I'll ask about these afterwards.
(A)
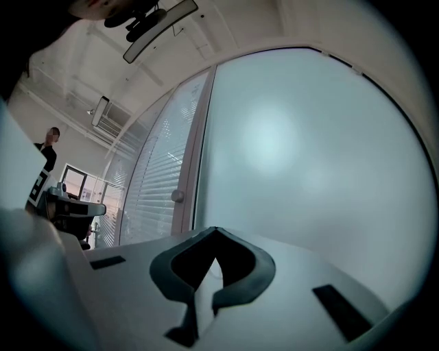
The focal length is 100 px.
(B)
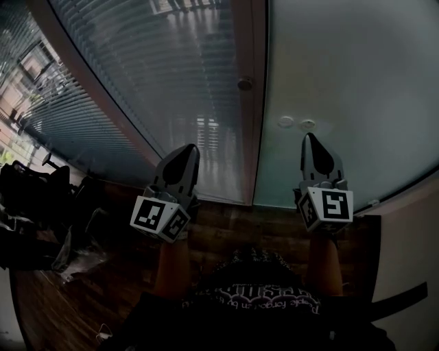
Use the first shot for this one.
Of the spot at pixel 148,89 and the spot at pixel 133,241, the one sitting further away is the spot at pixel 148,89.
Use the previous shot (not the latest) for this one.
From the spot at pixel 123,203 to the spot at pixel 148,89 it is 2.840 meters.
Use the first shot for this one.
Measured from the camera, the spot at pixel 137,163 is 0.490 meters away.
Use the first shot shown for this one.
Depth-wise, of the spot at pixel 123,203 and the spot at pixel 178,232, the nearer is the spot at pixel 178,232.
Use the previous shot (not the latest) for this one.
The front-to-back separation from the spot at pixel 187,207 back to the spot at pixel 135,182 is 0.190 meters.
